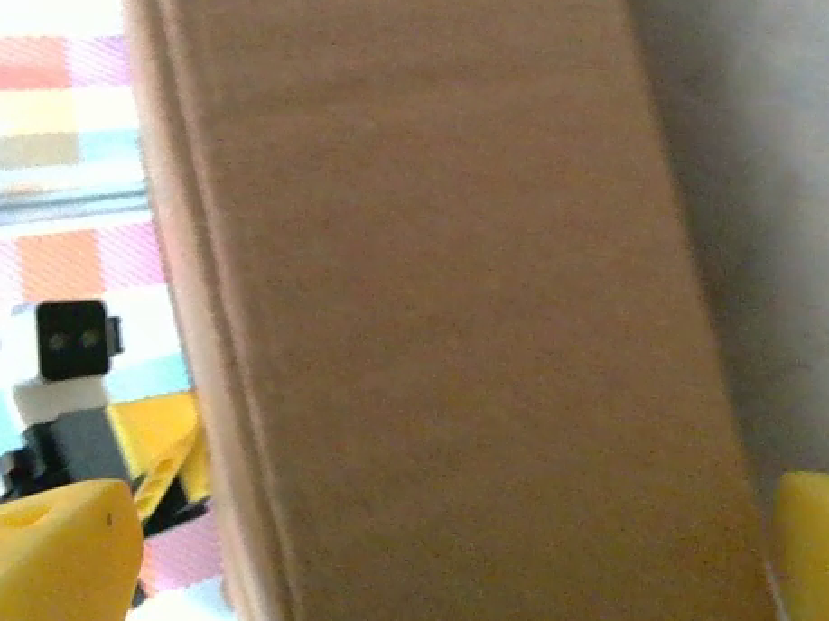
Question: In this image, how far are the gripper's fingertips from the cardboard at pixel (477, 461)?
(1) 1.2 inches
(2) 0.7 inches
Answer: 2

